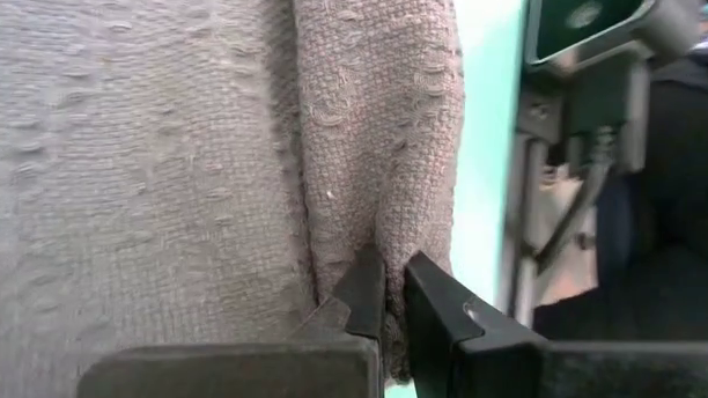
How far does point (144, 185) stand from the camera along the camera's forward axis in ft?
0.349

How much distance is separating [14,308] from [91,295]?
16 mm

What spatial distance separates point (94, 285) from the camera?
0.330 feet

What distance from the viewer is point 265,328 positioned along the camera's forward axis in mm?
113

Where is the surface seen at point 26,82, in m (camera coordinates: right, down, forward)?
(-0.084, -0.030, 0.096)

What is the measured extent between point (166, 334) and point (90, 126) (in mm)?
62

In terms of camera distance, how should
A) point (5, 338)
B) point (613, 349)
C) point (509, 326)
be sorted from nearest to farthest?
point (613, 349) < point (509, 326) < point (5, 338)

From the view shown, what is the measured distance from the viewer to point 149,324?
0.345 feet

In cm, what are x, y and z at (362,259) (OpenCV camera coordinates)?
(0.2, 1.6, 9.6)

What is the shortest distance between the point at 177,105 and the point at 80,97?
24 millimetres

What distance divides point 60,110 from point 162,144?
0.084 feet

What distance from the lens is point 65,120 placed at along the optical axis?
10.1cm

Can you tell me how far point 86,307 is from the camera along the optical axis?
0.100 metres

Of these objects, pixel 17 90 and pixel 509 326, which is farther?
pixel 17 90

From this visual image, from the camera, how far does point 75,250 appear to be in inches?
3.91

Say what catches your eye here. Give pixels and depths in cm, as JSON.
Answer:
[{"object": "rolled cloth", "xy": [419, 188], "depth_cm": 10.0}]

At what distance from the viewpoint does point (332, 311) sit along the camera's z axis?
0.225 feet

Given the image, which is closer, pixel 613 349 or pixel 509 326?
pixel 613 349
